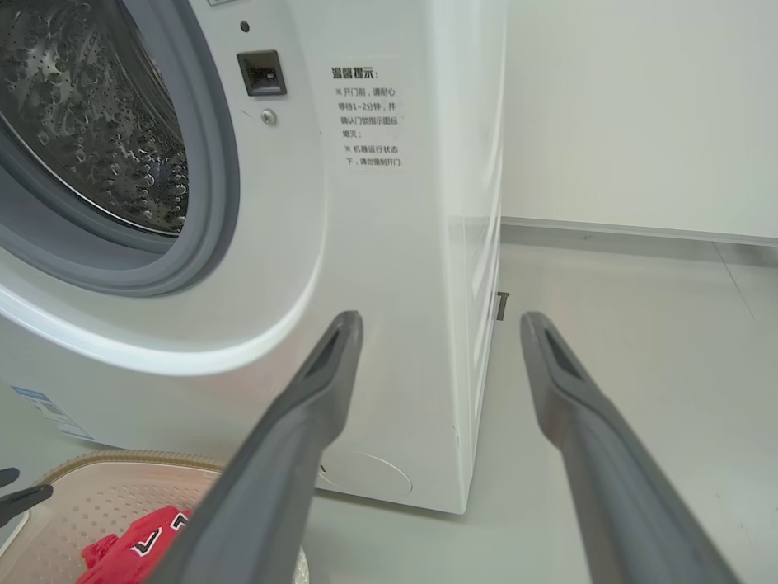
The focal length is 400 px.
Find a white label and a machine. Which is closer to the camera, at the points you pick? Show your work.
White label: at (364, 106), depth ≈ 19.0 cm
Machine: at (199, 160), depth ≈ 24.3 cm
Compare the depths: 19.0 < 24.3
Closer to the camera: white label
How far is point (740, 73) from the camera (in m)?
0.59
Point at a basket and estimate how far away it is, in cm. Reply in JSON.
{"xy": [115, 486], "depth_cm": 41.7}
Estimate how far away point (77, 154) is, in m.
0.46
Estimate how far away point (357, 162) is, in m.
0.21
